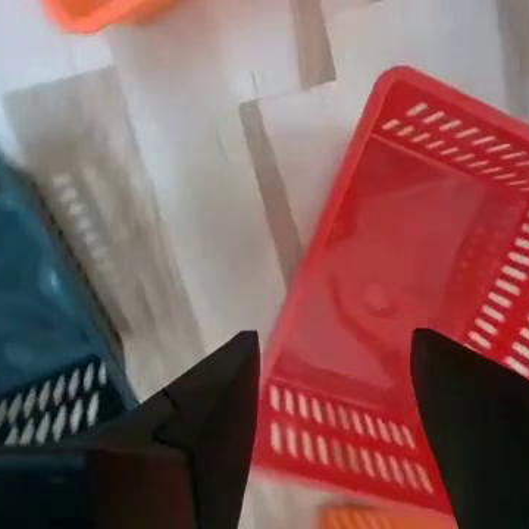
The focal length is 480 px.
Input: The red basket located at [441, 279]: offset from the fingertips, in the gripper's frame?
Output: 0.057 m to the right; 0.022 m down; 0.103 m forward
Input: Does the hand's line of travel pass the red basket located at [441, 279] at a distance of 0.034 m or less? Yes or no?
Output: no
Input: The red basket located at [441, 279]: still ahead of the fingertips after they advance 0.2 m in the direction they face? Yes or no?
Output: no
